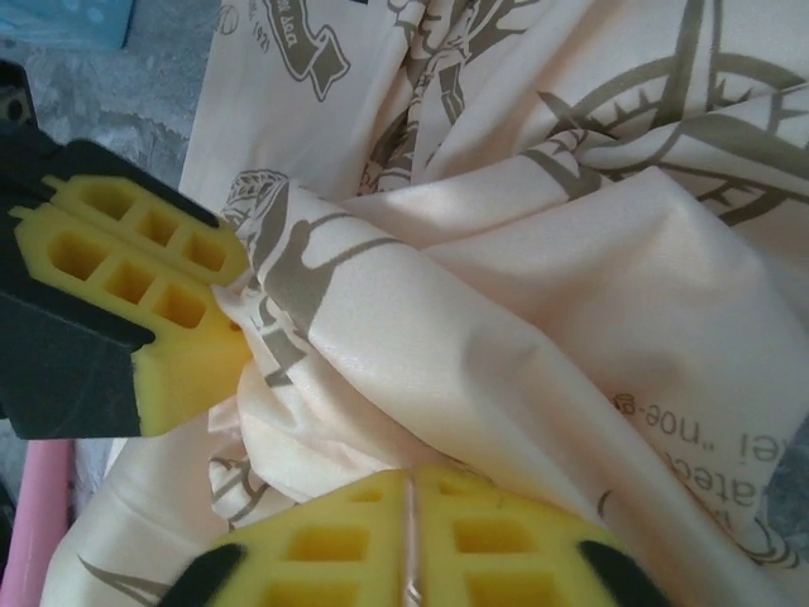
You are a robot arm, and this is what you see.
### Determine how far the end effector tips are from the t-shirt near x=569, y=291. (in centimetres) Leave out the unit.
4.8

